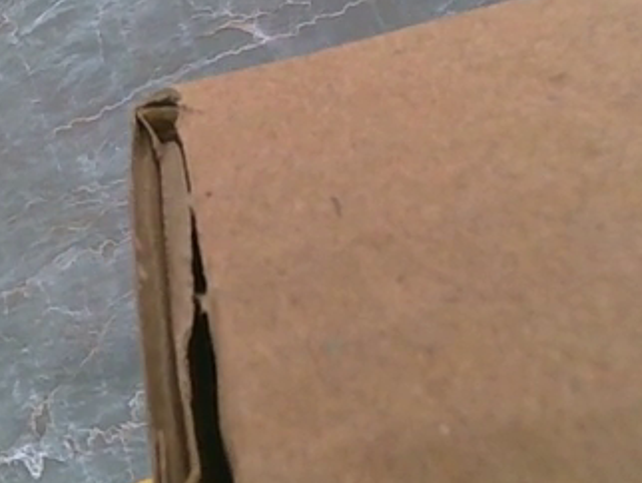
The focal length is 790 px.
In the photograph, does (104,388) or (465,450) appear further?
(104,388)

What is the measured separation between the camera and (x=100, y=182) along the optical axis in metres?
0.225

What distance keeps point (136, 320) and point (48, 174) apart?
54 millimetres

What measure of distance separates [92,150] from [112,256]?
0.113ft

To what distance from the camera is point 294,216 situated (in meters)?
0.062

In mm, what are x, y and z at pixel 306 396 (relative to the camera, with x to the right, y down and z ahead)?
(-1, 11, 55)

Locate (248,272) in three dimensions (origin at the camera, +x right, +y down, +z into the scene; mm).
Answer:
(-6, 2, 60)

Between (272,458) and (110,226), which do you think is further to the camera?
(110,226)

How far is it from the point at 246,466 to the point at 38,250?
183 millimetres

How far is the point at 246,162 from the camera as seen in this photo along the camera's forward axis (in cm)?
6.5

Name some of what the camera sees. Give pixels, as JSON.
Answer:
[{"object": "paper box", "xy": [563, 328]}]

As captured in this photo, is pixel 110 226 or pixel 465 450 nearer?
pixel 465 450

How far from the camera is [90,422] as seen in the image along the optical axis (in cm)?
20.4

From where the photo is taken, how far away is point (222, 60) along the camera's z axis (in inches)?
9.23

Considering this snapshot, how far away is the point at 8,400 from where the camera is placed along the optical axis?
0.207m

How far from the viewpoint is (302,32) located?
23.6 centimetres

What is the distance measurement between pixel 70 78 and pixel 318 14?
0.259ft

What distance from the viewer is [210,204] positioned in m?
0.063
